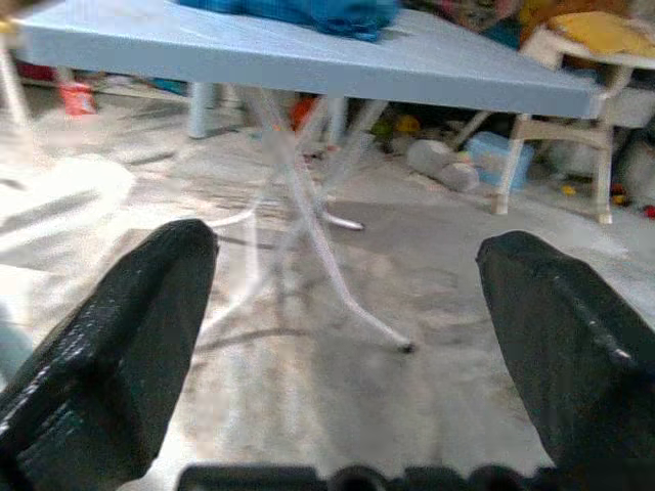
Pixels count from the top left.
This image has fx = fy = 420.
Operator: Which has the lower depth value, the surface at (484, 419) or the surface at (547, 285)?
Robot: surface at (547, 285)
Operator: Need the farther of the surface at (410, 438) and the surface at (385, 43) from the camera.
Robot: surface at (410, 438)
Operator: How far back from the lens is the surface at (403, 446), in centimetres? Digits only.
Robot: 88.1
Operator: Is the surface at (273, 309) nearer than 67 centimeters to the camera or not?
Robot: no
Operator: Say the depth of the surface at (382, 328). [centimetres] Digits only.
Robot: 104.9
